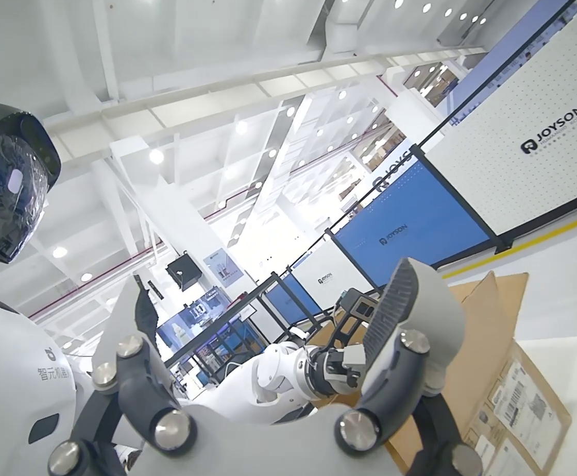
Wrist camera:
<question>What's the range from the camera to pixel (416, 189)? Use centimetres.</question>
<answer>242.7 cm</answer>
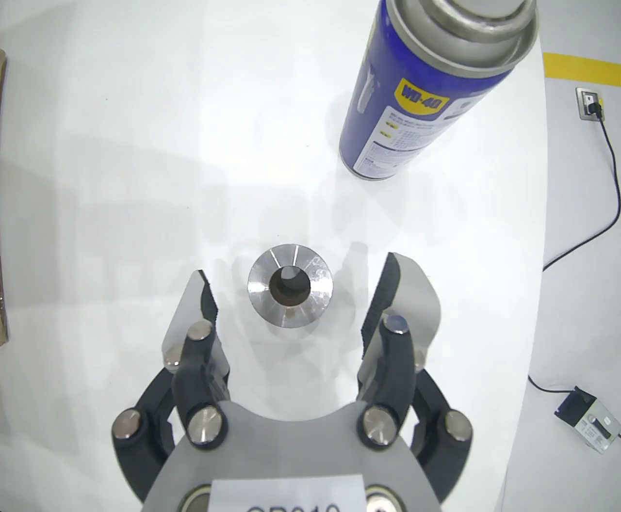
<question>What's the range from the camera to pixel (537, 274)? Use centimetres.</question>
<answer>51.7 cm</answer>
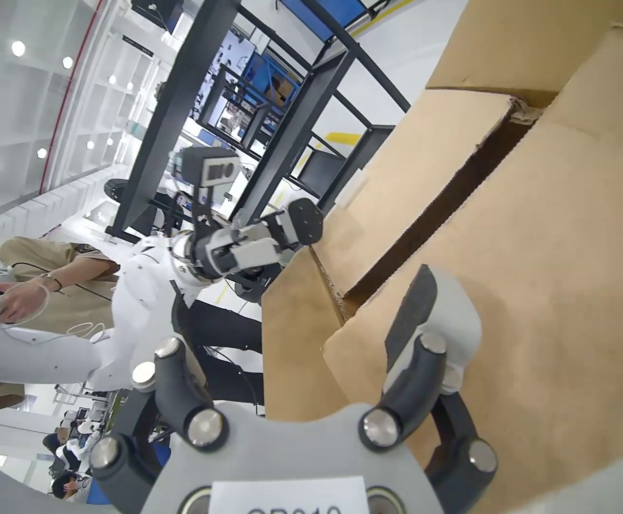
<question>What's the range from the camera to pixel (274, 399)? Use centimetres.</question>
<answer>25.0 cm</answer>
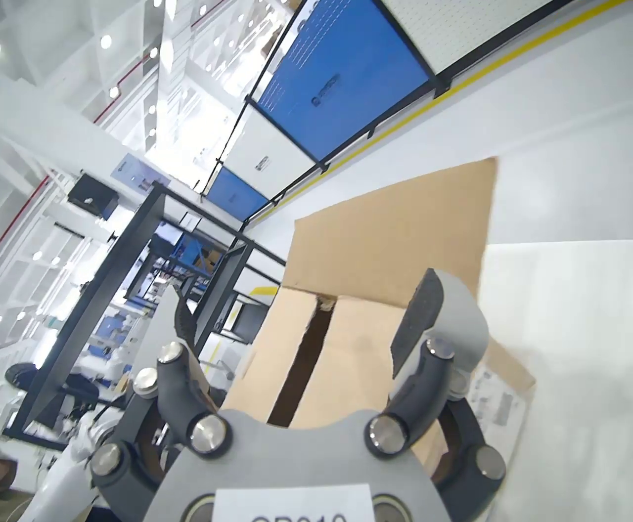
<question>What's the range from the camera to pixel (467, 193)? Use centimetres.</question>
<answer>16.9 cm</answer>
